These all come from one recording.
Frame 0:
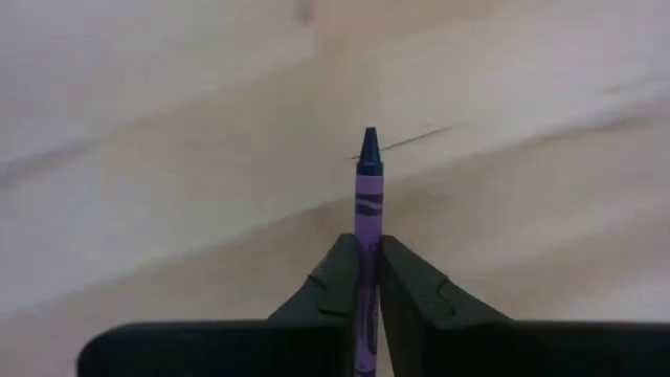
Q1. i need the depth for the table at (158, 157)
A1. 111 mm

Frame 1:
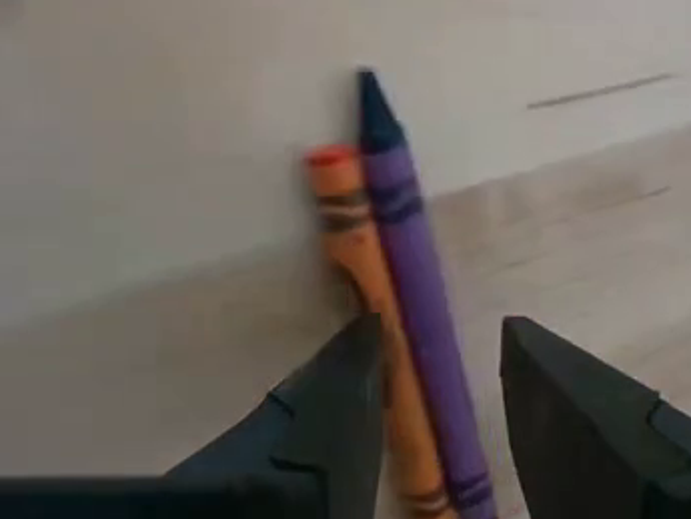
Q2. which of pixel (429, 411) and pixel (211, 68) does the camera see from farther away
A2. pixel (429, 411)

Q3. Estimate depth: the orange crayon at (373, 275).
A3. 112 mm

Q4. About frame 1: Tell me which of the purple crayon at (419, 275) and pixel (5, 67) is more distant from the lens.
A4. the purple crayon at (419, 275)

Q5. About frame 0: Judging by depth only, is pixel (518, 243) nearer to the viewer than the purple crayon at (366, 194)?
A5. no

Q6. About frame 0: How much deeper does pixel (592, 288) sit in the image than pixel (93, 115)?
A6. 28 mm

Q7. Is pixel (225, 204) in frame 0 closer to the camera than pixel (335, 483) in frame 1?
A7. no

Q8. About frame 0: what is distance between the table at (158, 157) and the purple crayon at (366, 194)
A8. 69 mm

